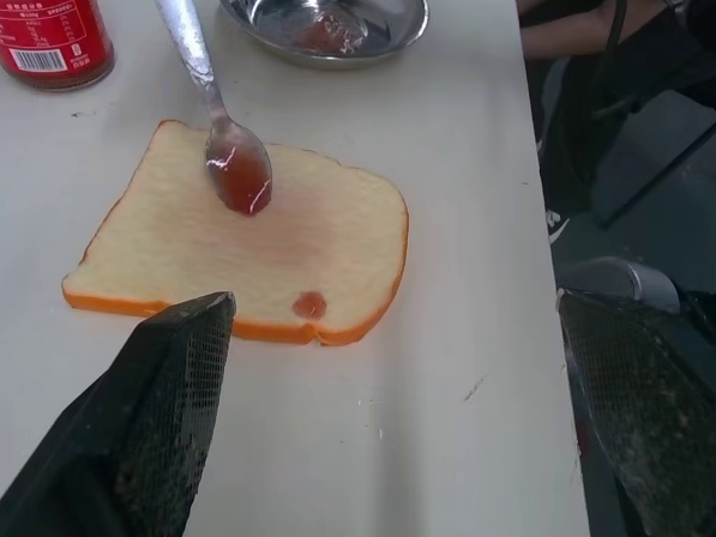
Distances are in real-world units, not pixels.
direct distance the spot at 158,348–the spot at 423,423: 139 mm.
range delta the spot at 289,466 minus the spot at 158,348: 103 mm.
the spot at 256,522 → the spot at 365,48 length: 287 mm.
